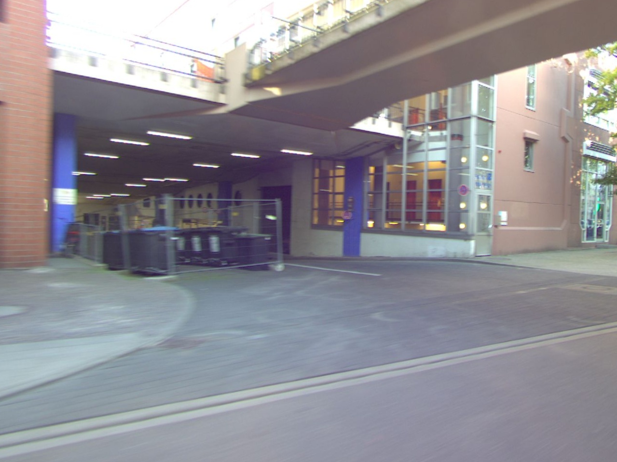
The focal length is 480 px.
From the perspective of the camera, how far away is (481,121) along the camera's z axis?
20742 mm

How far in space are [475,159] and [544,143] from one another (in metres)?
5.36

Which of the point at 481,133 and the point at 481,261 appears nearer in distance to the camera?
the point at 481,261

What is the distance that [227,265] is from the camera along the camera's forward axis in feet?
52.2

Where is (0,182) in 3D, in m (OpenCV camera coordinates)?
(-6.69, -1.02, 10.83)

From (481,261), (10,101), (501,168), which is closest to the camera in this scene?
(10,101)

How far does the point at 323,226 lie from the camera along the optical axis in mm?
24528

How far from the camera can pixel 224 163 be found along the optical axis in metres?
28.1

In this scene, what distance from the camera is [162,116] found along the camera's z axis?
15403mm

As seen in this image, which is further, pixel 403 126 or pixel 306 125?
pixel 403 126

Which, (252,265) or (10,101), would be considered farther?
(252,265)

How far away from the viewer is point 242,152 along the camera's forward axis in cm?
2403

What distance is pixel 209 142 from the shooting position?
66.9ft

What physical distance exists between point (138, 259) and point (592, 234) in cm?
2184

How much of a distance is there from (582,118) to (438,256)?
1113cm

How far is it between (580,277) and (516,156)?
788cm

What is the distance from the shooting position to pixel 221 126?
16.7m

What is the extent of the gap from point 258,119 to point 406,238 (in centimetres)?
806

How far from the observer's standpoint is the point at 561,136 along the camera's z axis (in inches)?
838

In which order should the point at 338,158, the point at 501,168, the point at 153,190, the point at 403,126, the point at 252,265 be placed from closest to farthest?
the point at 252,265, the point at 501,168, the point at 403,126, the point at 338,158, the point at 153,190

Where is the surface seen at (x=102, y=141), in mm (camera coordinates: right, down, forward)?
(-9062, -3793, 21678)

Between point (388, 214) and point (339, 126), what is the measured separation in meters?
9.42

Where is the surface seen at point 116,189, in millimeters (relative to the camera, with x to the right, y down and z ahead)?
(-15774, -3320, 40334)
